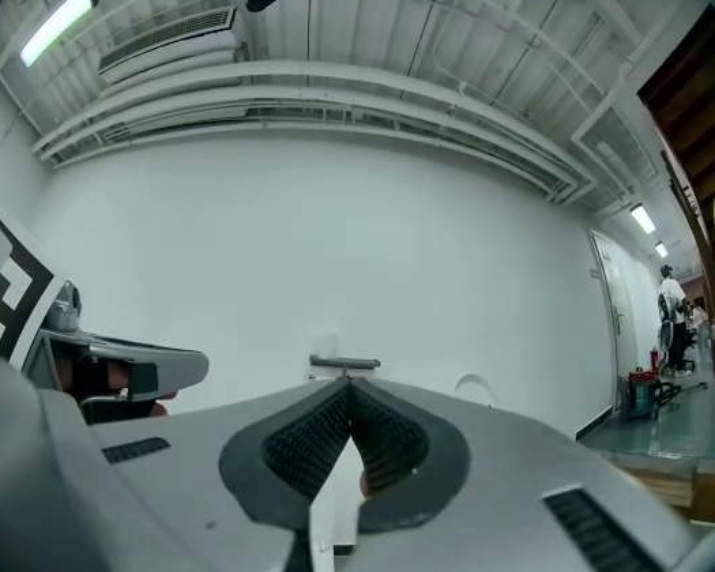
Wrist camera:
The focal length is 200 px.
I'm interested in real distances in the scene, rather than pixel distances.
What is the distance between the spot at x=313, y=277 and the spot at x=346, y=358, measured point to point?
That's roughly 43.5 centimetres.
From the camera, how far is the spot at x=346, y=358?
Maybe 93.5 centimetres.
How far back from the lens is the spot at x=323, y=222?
Somewhere near 114.2 centimetres.
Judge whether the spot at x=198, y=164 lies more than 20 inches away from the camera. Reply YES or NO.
YES
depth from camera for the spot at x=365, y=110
Somewhere near 122.1 centimetres.
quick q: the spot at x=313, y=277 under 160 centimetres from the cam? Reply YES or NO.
YES
